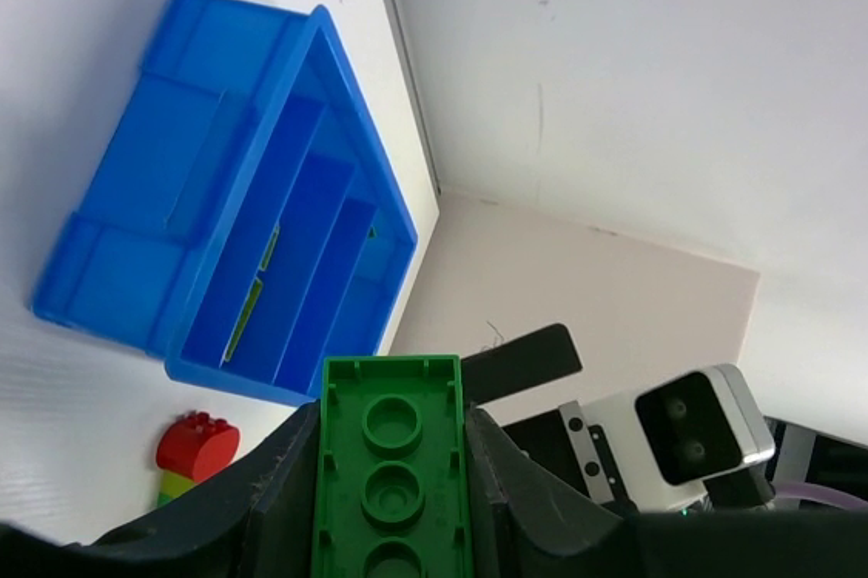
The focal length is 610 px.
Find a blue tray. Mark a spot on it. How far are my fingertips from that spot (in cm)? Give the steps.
Where the fingertips would meet: pixel (394, 413), depth: about 14.9 cm
Blue tray: pixel (205, 171), depth: about 28.4 cm
Ahead = object depth - fingertip depth = 28.4 - 14.9 = 13.5 cm
Right of the fingertips: about -9.5 cm
Down from the fingertips: about -9.7 cm
Total distance = sqrt(ahead^2 + right^2 + down^2) = sqrt(13.5^2 + (-9.5)^2 + (-9.7)^2) = 19.1 cm
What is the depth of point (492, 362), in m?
0.250
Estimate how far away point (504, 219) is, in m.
1.087
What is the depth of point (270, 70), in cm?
28.9
